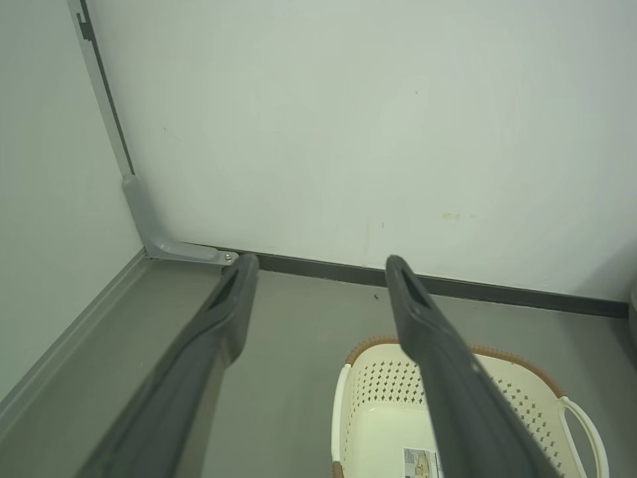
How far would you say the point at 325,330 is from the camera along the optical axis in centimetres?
63.8

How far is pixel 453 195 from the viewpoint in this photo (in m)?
0.594

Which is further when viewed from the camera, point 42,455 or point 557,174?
point 557,174

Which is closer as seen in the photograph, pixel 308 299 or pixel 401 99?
pixel 401 99

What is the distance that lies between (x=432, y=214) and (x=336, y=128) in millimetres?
246

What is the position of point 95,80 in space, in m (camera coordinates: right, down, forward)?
(-0.378, -0.270, 0.542)

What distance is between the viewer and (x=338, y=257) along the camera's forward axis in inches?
28.28

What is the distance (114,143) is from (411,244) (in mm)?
613

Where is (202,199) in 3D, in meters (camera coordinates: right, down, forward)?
(-0.248, -0.084, 0.691)

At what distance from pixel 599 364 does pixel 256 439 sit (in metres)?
0.656

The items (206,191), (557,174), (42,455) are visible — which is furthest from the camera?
(206,191)

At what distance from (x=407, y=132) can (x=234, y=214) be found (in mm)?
384

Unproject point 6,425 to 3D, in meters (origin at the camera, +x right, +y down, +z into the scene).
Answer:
(-0.474, 0.283, 0.447)

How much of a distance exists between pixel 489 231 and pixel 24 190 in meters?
0.774

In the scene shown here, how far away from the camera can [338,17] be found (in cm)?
47.4

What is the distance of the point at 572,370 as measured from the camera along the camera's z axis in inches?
22.78

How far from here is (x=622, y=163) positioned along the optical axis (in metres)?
0.511

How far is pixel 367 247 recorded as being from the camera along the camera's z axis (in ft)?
2.267

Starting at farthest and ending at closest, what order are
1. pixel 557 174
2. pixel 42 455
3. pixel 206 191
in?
pixel 206 191 > pixel 557 174 > pixel 42 455

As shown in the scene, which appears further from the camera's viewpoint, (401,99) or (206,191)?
(206,191)

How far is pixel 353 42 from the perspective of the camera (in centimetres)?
48.8

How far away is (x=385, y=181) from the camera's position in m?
0.602

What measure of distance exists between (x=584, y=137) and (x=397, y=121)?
297 millimetres
